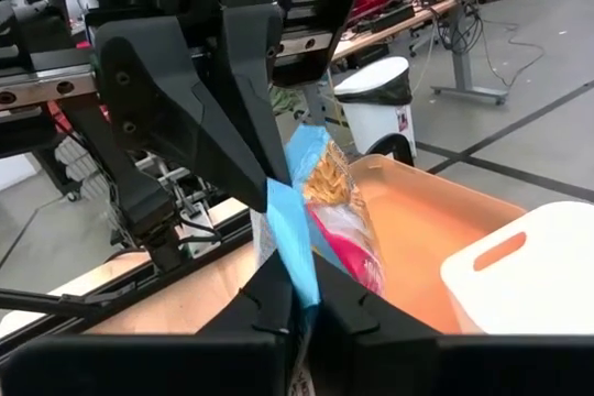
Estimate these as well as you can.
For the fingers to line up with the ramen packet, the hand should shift 0.019 m right.
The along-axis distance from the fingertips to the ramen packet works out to 0.015 m.
